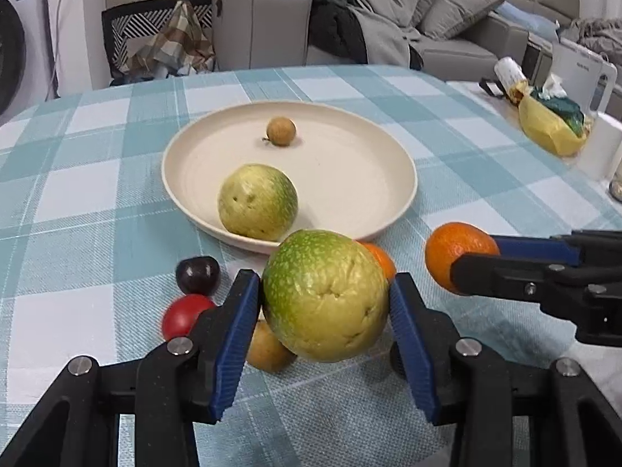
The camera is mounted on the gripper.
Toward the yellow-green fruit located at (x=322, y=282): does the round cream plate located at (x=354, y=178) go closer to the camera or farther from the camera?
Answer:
Closer
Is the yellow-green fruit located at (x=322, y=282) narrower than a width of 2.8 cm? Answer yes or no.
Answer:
No
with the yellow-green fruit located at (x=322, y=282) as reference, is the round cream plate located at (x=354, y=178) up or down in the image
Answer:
Up
